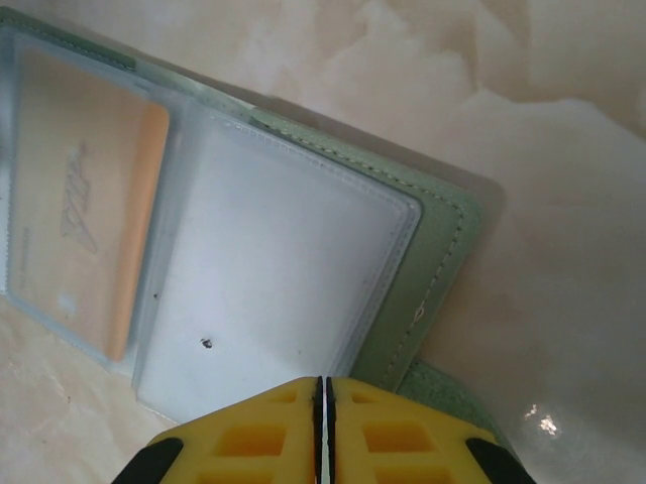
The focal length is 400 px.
The distance between the lens and point <504, 343> is 0.087 m.
The camera is separated from point <599, 145> by 0.072 m.
Seen from the camera, point <430, 358> lies at a depth of 0.095 m.
Point <431, 176> appears at a camera distance of 0.086 m.
Point <364, 411> lies at roughly 0.072 m from the camera.
The range from the camera to point <172, 82> is 0.105 m.
Between point <430, 358> and point <364, 411>, the distance is 0.029 m.
